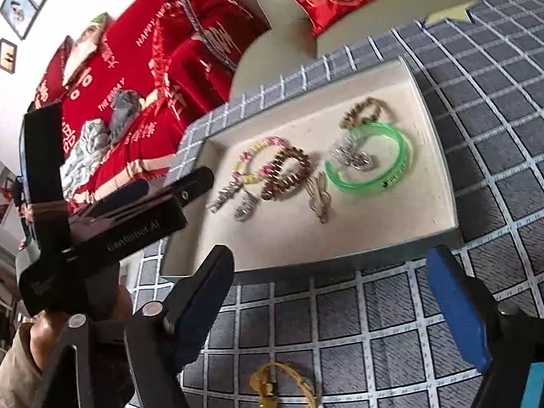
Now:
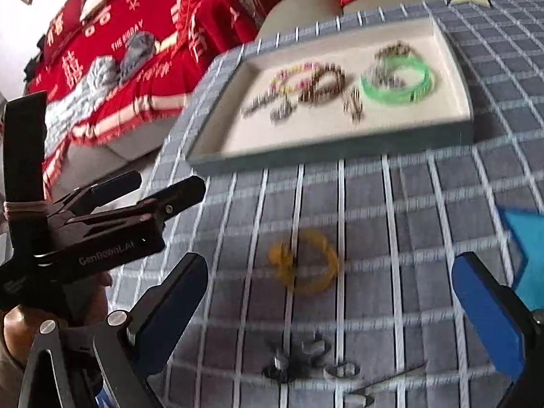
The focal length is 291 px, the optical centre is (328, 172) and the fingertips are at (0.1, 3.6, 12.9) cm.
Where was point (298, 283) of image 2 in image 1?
out of view
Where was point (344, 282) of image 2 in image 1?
out of view
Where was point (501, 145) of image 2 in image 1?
[498, 237]
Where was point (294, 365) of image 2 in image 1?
out of view
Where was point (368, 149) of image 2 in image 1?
[339, 267]
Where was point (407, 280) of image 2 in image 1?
out of view
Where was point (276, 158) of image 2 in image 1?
[245, 277]
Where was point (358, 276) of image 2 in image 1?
out of view
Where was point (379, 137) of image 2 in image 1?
[350, 257]
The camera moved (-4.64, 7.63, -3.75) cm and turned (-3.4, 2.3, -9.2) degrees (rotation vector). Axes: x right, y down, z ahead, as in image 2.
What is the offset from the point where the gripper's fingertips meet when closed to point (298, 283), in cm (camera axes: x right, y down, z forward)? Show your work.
Match in image 1: out of view, so can't triangulate
Depth ≈ 20.4 cm
Right of the camera ≈ -2.2 cm
Down from the camera ≈ 8.2 cm
Offset = (right, down, depth) - fingertips = (-2.2, 8.2, 20.4) - (0.1, 3.6, 12.9) = (-2.3, 4.6, 7.5) cm
Between the fingers? no
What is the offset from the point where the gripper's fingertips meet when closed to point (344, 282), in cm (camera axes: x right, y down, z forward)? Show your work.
Match in image 1: out of view, so can't triangulate
Depth ≈ 19.4 cm
Right of the camera ≈ 1.1 cm
Down from the camera ≈ 7.6 cm
Offset = (right, down, depth) - fingertips = (1.1, 7.6, 19.4) - (0.1, 3.6, 12.9) = (1.0, 4.0, 6.5) cm
Between the fingers? no
